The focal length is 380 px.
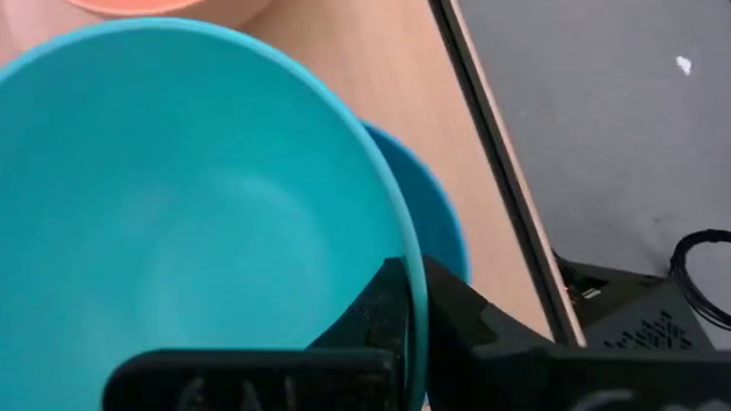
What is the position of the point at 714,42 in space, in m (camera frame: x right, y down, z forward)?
(1.021, -0.478, 1.093)

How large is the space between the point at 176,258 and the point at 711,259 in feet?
4.447

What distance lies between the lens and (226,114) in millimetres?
120

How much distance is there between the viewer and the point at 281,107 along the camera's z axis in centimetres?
11.2

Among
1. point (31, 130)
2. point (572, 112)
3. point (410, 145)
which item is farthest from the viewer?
point (572, 112)

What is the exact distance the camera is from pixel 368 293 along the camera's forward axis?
0.260 ft

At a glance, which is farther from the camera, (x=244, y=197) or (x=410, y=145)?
(x=410, y=145)

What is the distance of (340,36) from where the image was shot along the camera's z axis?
0.232 m

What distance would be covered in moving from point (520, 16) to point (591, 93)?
31.0cm

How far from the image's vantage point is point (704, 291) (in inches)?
40.13

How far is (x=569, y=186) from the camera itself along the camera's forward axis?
1082mm

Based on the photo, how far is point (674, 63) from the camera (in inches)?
43.09

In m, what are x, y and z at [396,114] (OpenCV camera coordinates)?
(0.019, -0.055, 0.228)

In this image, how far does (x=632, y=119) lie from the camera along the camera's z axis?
1.088 meters

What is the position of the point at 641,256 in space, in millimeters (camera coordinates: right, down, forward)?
(789, 145, 1062)

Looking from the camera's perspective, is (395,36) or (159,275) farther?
(395,36)

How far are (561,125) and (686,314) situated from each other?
704mm

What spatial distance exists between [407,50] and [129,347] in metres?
0.207

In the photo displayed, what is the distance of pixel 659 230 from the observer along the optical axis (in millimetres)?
1064

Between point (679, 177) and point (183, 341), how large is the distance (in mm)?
1356

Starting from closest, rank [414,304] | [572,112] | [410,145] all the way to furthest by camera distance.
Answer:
[414,304], [410,145], [572,112]

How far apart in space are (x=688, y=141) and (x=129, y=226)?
1405mm

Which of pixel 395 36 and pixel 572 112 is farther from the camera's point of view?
pixel 572 112
